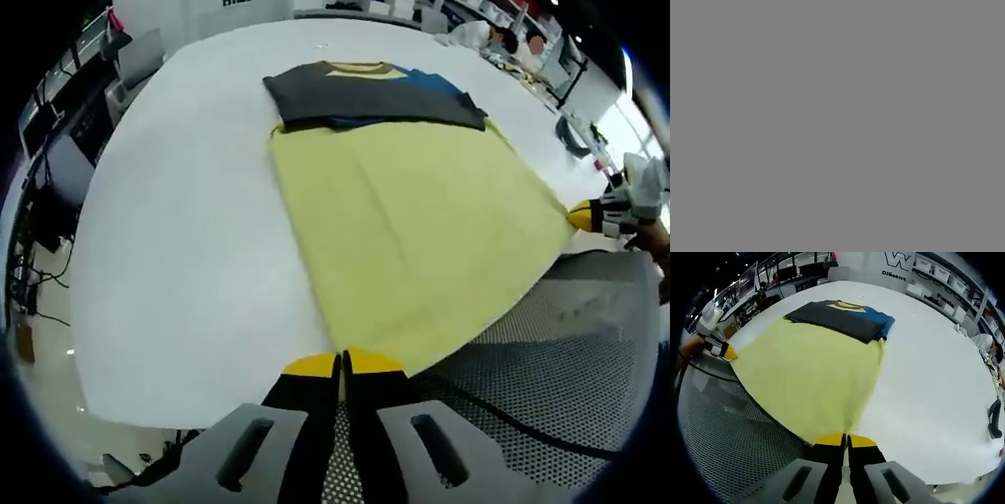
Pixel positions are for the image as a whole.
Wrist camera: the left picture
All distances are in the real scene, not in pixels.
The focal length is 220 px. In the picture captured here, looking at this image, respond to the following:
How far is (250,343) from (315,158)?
0.164 meters

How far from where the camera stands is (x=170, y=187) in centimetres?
16.9

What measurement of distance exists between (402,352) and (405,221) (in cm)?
10.2

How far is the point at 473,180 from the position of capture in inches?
8.20

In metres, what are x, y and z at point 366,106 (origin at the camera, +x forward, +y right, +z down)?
(0.228, 0.033, -0.178)

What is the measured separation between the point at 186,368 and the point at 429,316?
0.185m

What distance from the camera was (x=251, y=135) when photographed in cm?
20.0

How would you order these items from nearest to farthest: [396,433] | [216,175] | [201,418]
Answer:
1. [396,433]
2. [201,418]
3. [216,175]

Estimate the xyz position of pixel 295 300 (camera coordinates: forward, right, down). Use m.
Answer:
(0.147, -0.030, 0.032)

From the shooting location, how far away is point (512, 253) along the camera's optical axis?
18.0cm

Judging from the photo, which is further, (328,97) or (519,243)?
(328,97)

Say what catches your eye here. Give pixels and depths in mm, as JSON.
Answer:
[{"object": "dark shirt", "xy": [366, 96], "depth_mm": 240}, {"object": "white counter", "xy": [178, 262], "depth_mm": 145}, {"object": "yellow garment", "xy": [419, 230], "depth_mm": 175}]

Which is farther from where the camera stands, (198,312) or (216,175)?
(216,175)

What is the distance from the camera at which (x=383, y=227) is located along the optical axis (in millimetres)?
172

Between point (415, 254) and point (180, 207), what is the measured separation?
21.1 cm

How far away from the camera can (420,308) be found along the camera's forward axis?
151mm

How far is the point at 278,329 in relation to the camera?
0.138 meters

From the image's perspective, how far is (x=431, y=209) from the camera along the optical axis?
185 mm
